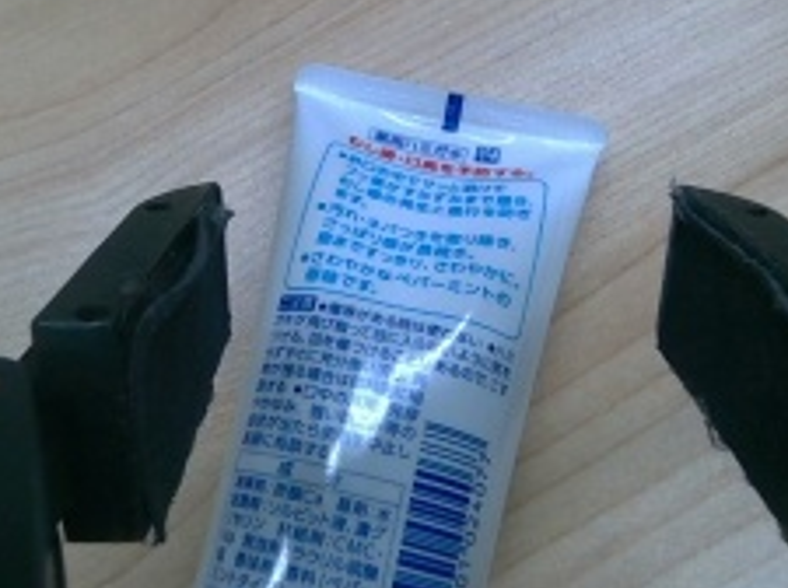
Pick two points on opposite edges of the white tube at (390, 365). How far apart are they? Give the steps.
True size ~ 4.4 cm
Endpoints: (265, 341), (529, 393)
Size in the image = sqrt((529 - 265)**2 + (393 - 341)**2) = 269 px
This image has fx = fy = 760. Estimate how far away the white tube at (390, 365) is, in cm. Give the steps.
Distance from the camera = focal length * true size / size in the image = 760 * 4.4 / 269 = 12.4 cm
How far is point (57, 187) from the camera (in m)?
0.160
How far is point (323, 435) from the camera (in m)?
0.111
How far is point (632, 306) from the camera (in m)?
0.144
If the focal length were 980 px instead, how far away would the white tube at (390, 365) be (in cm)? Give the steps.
Distance from the camera = focal length * true size / size in the image = 980 * 4.4 / 269 = 16.0 cm
